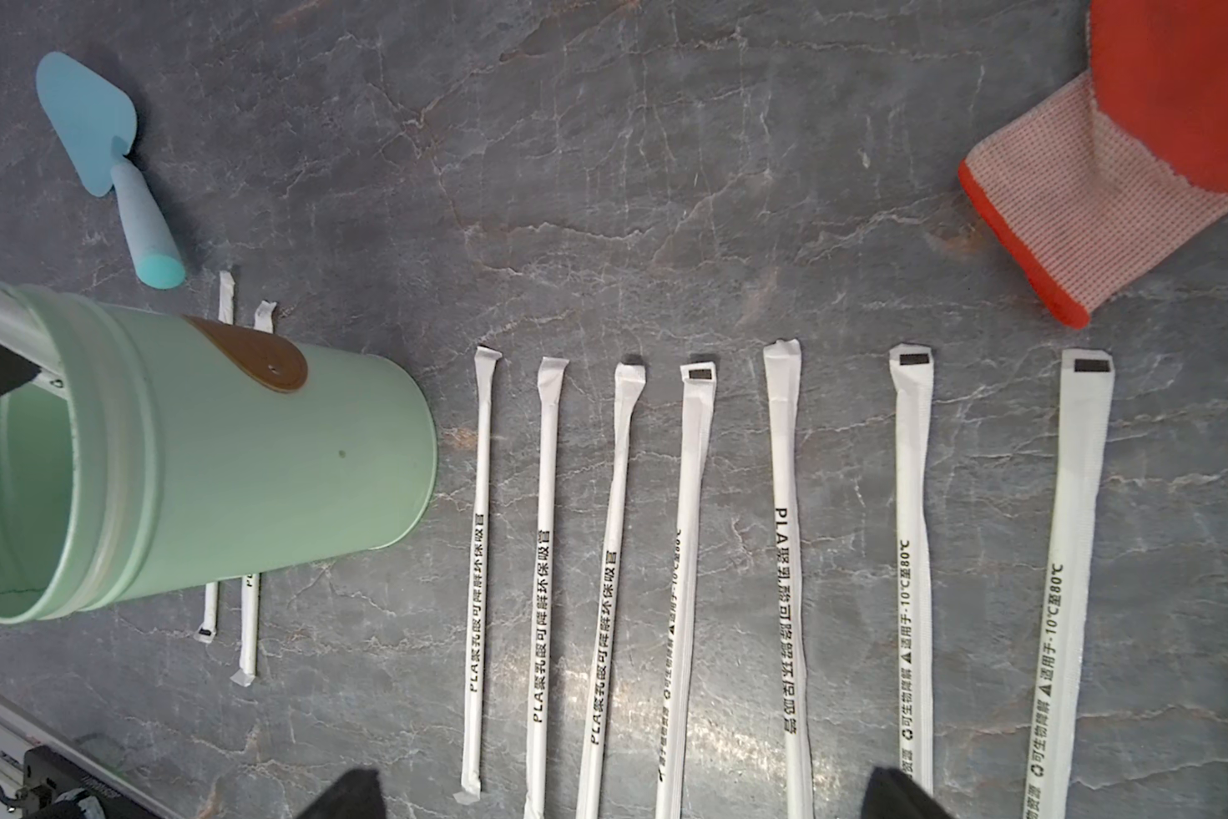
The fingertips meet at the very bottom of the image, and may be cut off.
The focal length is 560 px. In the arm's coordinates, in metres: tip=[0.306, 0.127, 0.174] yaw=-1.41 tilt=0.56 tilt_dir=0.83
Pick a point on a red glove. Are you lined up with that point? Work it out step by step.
Red glove: pixel (1227, 95)
Spot straight below the gripper: (754, 602)
Gap right in the image ≈ 0.144 m
Gap up in the image ≈ 0.163 m
Image right, in the arm's axes = (cos(yaw), sin(yaw)) = (cos(-1.41), sin(-1.41)) = (0.160, -0.987)
Image up, in the arm's axes = (-sin(yaw), cos(yaw)) = (0.987, 0.160)
Move = gap right * image right + gap up * image up = 0.144 * (0.160, -0.987) + 0.163 * (0.987, 0.160) = (0.184, -0.116) m
New position = tip + move = (0.306, 0.127) + (0.184, -0.116) = (0.490, 0.011) m
Length of the move = sqrt(0.184^2 + (-0.116)^2) = 0.218 m
Lined up (within 0.02 m)? 0.218 >= 0.02, so no
